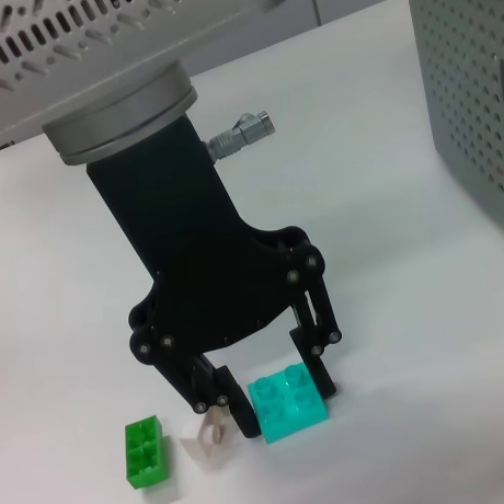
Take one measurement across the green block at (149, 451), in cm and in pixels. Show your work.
Actual size ≈ 1.9 cm
Endpoints: (126, 455), (164, 449)
Size in pixels = √((164 - 126)² + (455 - 449)²) = 38 px
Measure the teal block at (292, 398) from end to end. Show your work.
Actual size ≈ 3.1 cm
Endpoints: (256, 414), (316, 389)
Size in pixels = √((316 - 256)² + (414 - 389)²) = 65 px
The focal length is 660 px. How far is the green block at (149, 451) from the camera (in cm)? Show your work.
Depth = focal length · actual size / size in pixels = 660 · 1.9 / 38 = 33.0 cm
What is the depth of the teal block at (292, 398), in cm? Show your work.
Depth = focal length · actual size / size in pixels = 660 · 3.1 / 65 = 31.5 cm
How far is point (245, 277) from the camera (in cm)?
25.3
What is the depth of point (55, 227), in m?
0.528
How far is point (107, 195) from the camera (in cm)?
23.4
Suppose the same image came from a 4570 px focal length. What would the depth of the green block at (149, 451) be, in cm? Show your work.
Depth = focal length · actual size / size in pixels = 4570 · 1.9 / 38 = 228.5 cm
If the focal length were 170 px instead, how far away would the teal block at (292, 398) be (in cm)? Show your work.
Depth = focal length · actual size / size in pixels = 170 · 3.1 / 65 = 8.1 cm
